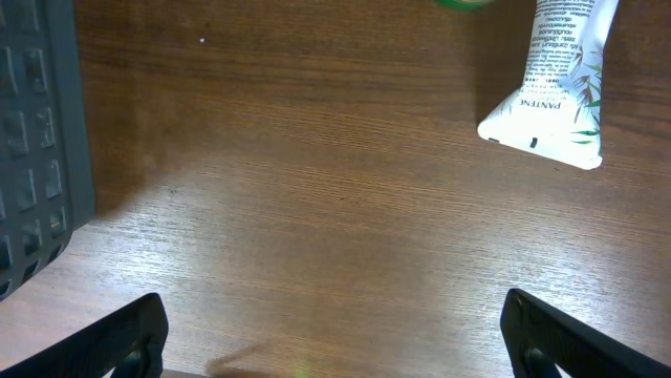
Q1. how much sideways and how much vertical for the gripper to target the tube seen at (555,95)
A1. 0.126 metres right, 0.036 metres up

Q2. Measured only along the gripper's pointing direction, how far away from the fingertips is the basket seen at (30,158)?
A2. about 0.134 metres

Q3. How far does the basket seen at (30,158) sit to either side of the jaws?
A3. 0.198 metres left

Q4. Moving forward 0.22 metres along where it's aimed, does the hand stay short of the tube seen at (555,95)?
A4. nope

